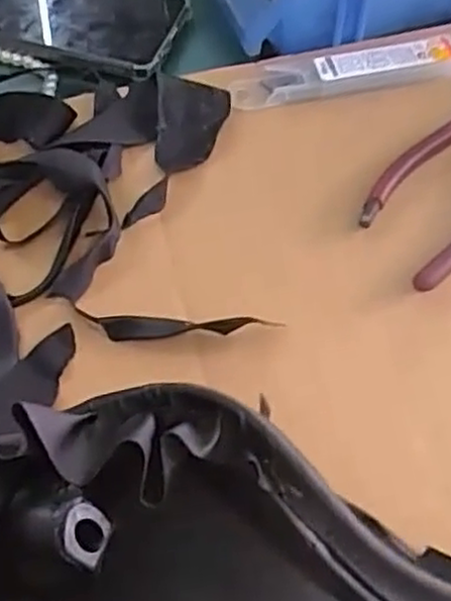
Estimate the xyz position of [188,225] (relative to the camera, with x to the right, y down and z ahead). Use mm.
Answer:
(-18, -36, 339)

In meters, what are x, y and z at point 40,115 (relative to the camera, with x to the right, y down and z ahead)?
(-0.093, -0.094, 0.354)

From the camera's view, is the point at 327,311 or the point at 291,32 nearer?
the point at 327,311

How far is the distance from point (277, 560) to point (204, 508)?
0.025 metres

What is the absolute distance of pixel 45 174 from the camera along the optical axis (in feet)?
1.118

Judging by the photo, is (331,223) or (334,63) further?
(334,63)

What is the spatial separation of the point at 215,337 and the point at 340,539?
108mm

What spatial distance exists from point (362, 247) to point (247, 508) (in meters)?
0.152

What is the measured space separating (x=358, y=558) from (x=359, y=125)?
8.79 inches

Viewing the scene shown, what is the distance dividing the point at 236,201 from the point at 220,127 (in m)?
0.045

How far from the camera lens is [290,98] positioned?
38.0cm

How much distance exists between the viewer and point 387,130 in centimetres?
36.4

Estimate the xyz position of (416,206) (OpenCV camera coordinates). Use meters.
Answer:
(0.088, -0.044, 0.343)

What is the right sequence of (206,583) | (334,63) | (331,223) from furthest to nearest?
(334,63) > (331,223) > (206,583)

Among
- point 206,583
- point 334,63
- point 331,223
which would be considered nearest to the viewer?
point 206,583

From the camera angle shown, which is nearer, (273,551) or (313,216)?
(273,551)

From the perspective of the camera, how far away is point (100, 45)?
1.380 ft

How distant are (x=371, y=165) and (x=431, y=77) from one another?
7.3 cm

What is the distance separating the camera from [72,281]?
1.032 feet

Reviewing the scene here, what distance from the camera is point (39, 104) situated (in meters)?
0.354

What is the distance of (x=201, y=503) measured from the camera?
0.710ft

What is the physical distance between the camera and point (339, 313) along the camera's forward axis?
0.315 metres

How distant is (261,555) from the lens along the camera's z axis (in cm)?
21.6
